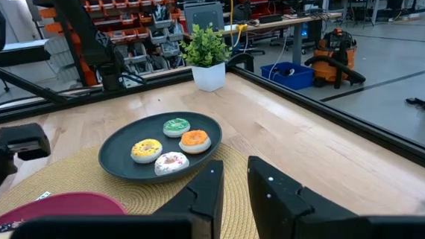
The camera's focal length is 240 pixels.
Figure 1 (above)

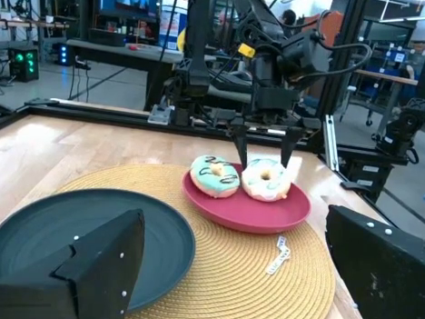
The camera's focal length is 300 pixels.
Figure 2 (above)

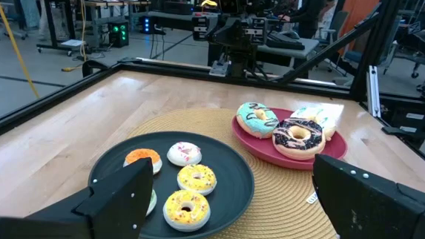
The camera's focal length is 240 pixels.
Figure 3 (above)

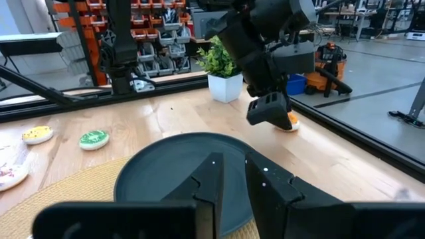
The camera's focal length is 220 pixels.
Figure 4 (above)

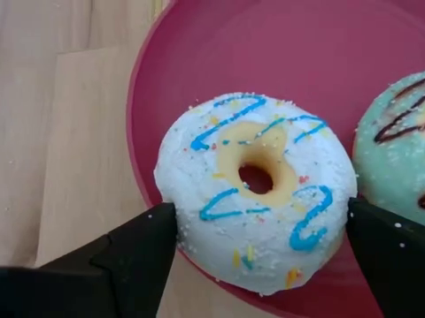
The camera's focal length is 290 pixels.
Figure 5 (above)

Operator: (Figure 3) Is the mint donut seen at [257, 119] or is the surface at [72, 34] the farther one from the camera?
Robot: The surface at [72, 34].
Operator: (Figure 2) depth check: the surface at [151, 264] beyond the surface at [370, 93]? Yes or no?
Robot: No.
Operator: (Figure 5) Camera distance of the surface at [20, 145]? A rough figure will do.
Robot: 0.2 m.
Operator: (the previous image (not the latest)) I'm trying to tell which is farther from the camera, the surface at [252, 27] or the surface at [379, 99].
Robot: The surface at [379, 99].
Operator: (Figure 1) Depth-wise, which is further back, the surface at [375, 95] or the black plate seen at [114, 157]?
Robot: The surface at [375, 95].
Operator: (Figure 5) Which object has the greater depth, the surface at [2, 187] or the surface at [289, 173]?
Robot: The surface at [2, 187].
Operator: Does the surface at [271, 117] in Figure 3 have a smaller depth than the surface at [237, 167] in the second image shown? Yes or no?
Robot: Yes.
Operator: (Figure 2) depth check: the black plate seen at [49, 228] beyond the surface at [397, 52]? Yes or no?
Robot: No.
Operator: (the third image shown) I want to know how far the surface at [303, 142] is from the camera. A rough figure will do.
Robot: 0.4 m.
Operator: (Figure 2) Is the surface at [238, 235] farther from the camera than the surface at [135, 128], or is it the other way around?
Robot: The surface at [135, 128].
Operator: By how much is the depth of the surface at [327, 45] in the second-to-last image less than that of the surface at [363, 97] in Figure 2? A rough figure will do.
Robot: 1.9 m.
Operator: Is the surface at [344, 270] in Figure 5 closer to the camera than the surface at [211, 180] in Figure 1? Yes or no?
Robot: No.
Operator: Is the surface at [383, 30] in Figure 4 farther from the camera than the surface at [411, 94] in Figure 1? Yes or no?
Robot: Yes.
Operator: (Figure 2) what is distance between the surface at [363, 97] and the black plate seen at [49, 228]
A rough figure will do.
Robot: 4.8 m.
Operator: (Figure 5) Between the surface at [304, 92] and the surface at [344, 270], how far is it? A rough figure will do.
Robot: 0.1 m.
